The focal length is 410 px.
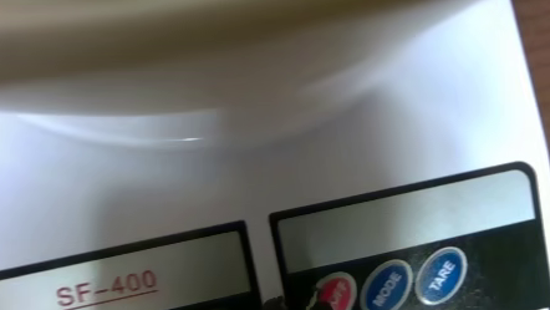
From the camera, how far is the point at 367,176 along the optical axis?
0.096 metres

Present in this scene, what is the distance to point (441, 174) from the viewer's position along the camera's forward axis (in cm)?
9.6

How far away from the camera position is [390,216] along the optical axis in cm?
9.5

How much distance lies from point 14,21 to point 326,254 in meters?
0.094

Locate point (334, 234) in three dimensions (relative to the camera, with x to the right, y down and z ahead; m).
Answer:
(0.014, 0.019, 0.095)

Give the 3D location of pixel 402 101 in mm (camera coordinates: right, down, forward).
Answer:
(31, -13, 98)

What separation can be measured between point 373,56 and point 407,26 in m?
0.013

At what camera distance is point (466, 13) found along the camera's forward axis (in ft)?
0.333

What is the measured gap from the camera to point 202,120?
9.7 cm

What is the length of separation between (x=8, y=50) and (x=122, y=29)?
1.05 inches

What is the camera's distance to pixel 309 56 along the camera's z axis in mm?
102

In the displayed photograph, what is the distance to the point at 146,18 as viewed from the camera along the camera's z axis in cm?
10.7

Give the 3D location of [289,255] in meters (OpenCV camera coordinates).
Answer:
(0.004, 0.024, 0.095)

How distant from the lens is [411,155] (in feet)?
0.316

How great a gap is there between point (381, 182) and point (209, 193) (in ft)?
0.134

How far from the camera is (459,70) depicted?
3.88 inches

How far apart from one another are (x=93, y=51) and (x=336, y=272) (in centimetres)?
7.9
